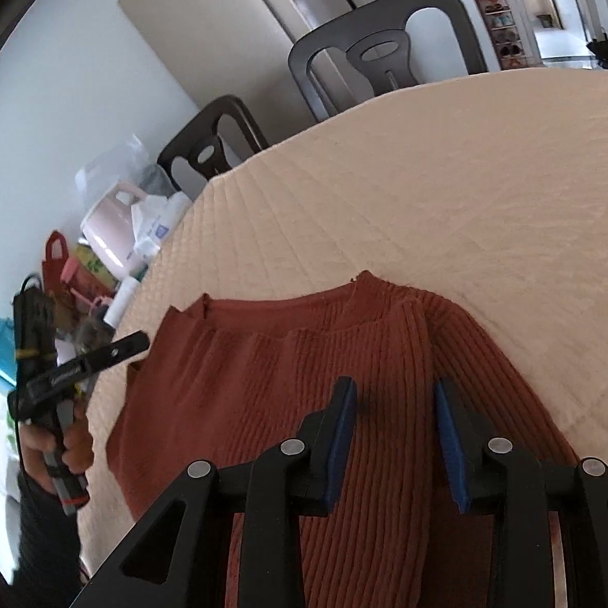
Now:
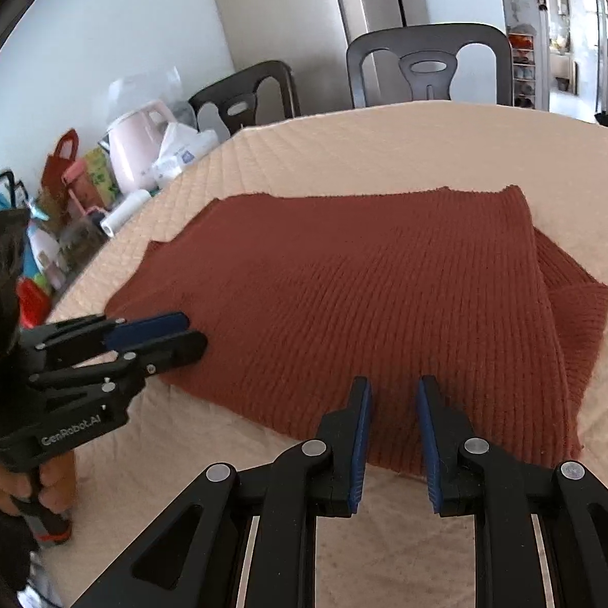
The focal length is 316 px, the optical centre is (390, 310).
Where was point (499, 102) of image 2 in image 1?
[468, 67]
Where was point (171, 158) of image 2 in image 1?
[145, 238]
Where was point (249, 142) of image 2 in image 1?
[213, 199]
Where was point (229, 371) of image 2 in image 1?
hidden
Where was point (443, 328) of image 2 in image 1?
[323, 551]
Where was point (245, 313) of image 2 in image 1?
hidden
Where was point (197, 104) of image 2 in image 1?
[166, 162]
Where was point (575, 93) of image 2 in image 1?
[560, 27]
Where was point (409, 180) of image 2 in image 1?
[338, 247]
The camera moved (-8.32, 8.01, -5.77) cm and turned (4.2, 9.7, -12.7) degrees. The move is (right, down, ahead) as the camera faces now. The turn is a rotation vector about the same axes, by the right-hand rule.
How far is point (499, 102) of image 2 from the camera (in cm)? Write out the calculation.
In image 1: (468, 67)
Lens distortion: too large to triangulate
Estimated depth ≈ 56.2 cm
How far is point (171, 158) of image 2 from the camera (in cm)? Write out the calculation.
In image 1: (145, 238)
Lens distortion: too large to triangulate
Estimated depth ≈ 46.5 cm
